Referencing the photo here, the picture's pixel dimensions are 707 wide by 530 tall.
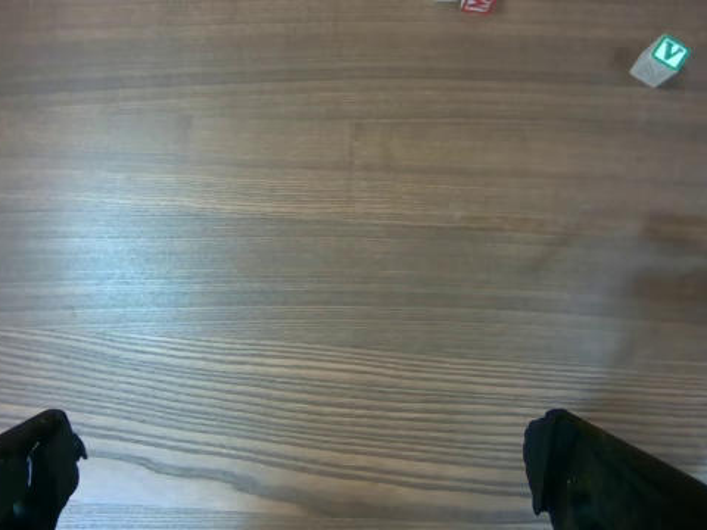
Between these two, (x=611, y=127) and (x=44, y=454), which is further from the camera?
(x=611, y=127)

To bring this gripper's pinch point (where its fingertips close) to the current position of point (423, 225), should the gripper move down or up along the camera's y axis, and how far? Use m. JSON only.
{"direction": "up", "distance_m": 0.072}

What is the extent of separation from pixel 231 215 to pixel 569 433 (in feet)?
1.353

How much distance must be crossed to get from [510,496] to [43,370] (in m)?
0.446

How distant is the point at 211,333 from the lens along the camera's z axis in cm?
44.2

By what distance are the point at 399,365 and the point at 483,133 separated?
245 mm

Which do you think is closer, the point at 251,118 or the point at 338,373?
the point at 338,373

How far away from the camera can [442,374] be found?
45.1 cm

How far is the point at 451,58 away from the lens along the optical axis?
1.649ft

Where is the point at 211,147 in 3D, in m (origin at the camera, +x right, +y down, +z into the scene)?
(-0.143, -0.118, 0.471)

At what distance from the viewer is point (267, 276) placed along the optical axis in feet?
1.490

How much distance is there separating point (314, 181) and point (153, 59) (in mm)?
216

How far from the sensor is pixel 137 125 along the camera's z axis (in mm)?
469

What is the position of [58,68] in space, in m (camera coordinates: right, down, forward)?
(-0.310, -0.207, 0.474)

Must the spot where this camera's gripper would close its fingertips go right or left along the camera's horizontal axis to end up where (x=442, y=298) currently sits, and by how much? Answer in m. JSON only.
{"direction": "right", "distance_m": 0.093}

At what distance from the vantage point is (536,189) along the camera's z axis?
48.6 cm

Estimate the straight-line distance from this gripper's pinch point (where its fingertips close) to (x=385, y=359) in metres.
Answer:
0.361

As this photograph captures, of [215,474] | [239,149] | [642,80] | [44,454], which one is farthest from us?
[642,80]

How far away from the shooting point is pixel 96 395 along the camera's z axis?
0.427m

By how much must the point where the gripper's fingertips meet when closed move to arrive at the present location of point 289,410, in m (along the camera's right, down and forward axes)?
(-0.050, 0.100, 0.342)

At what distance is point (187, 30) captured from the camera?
49.0cm

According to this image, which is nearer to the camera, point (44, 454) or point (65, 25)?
point (44, 454)

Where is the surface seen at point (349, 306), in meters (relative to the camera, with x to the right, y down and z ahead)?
(-0.004, 0.040, 0.455)

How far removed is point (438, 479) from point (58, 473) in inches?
15.96

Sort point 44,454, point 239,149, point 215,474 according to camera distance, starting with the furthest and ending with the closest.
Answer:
1. point 239,149
2. point 215,474
3. point 44,454

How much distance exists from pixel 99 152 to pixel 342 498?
40.9 centimetres

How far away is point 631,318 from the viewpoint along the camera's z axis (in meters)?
0.471
